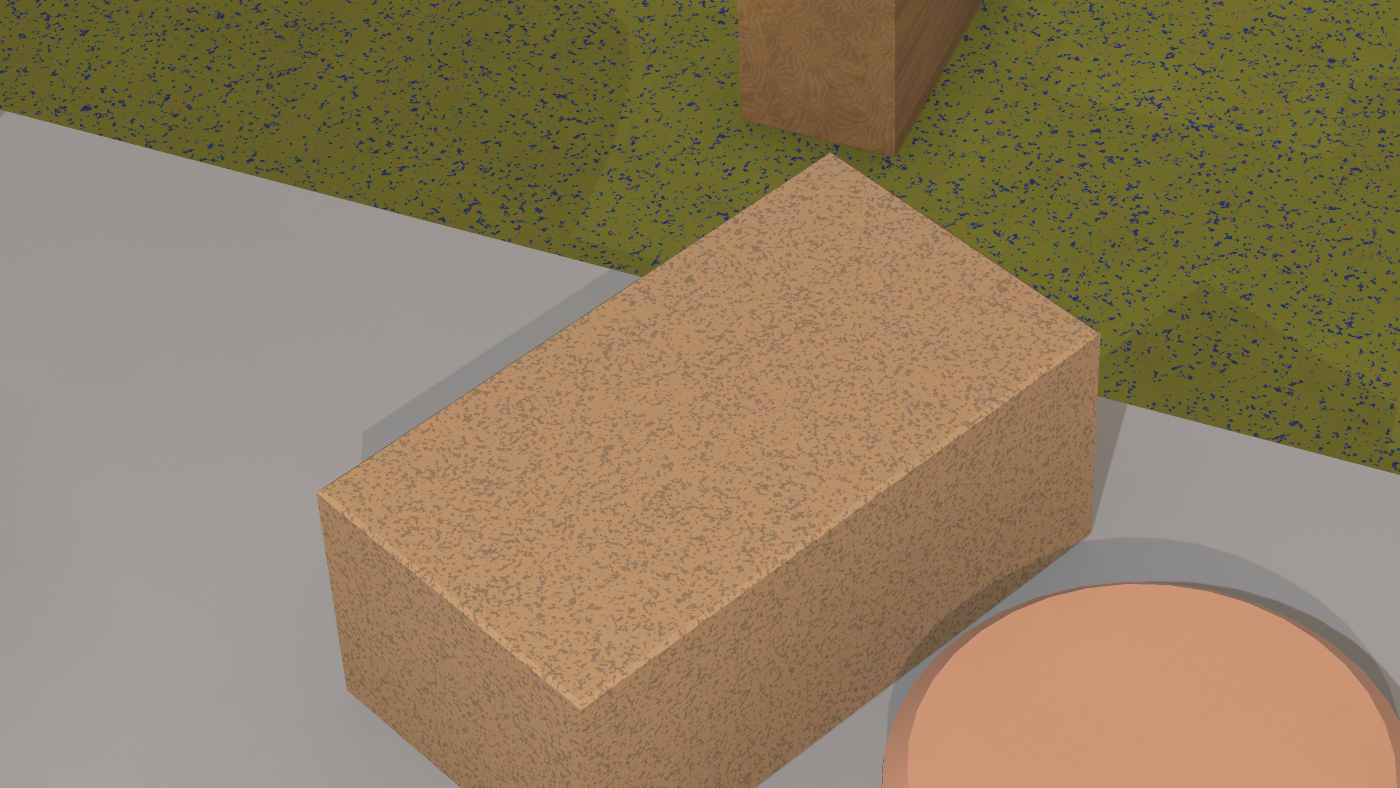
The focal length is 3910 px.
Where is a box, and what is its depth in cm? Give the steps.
Pixel: (717, 503)
Endpoints: (396, 732), (1049, 299)
Apparent size = √((1049 − 396)² + (732 − 299)²) = 784 px
True size ≈ 13.4 cm
Distance from the camera = focal length × true size ÷ apparent size = 3910 × 13.4 ÷ 784 = 66.8 cm
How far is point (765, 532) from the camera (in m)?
0.633
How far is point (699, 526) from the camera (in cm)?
63.5
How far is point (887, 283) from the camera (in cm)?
67.3
